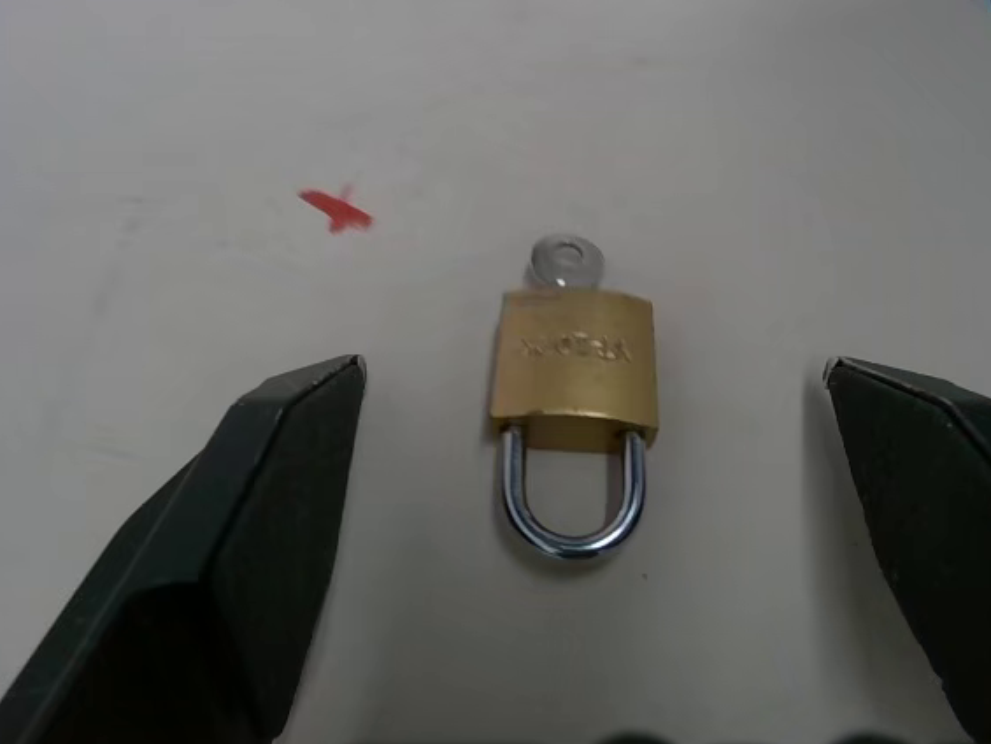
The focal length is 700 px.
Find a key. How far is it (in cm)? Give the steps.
Position in the image: (565, 258)
Opposite edges: (530, 260), (602, 260)
Apparent span = 602 − 530 = 72 px
True span ≈ 1.2 cm
Distance from the camera = focal length × true span / apparent span = 700 × 1.2 / 72 = 11.7 cm
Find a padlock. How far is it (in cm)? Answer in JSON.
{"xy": [570, 374], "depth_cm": 9.4}
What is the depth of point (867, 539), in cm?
9.4
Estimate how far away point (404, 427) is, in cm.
10.1
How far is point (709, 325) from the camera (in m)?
0.112
